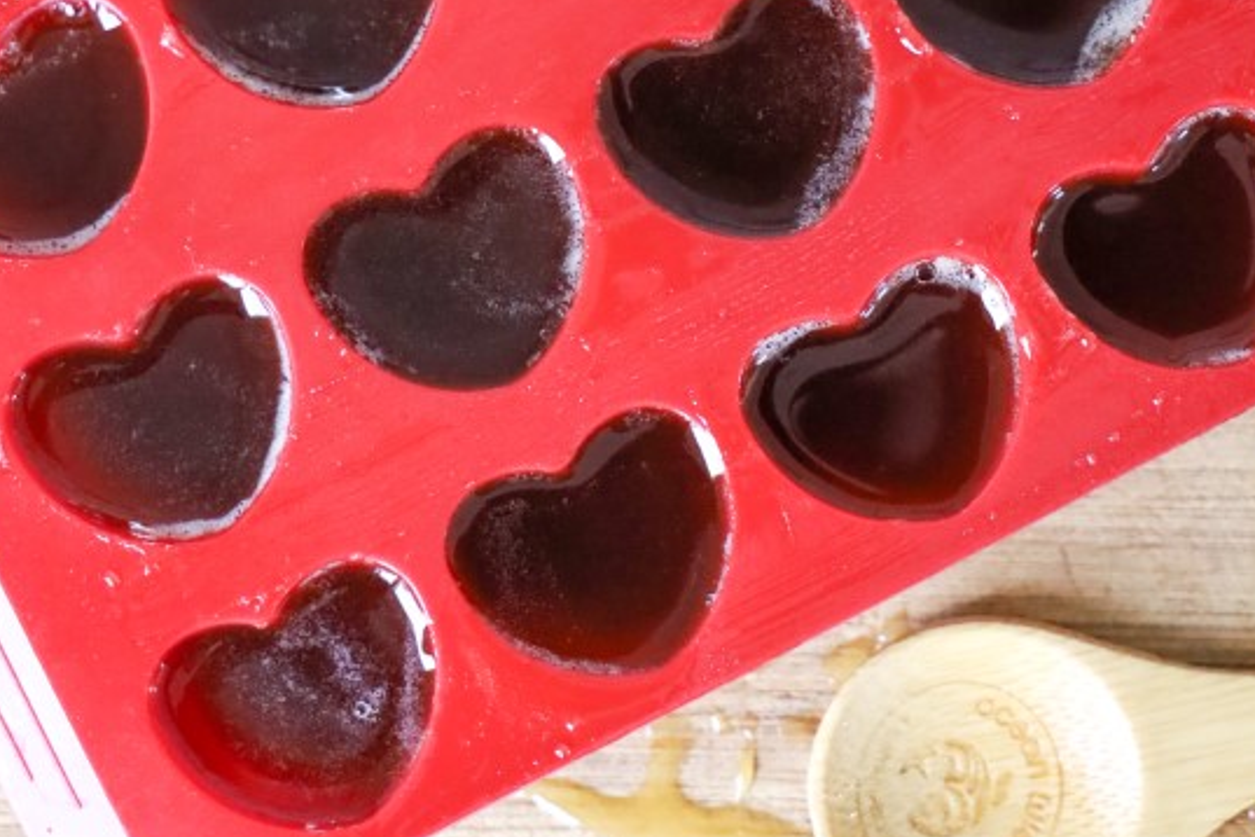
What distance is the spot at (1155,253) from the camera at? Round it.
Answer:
29 centimetres
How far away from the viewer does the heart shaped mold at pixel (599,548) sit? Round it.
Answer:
29 centimetres
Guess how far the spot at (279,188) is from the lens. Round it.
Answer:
28 centimetres
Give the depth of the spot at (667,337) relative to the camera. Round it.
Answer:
28 centimetres
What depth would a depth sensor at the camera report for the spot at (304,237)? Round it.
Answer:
28 centimetres
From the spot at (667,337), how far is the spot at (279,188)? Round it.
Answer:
5 centimetres
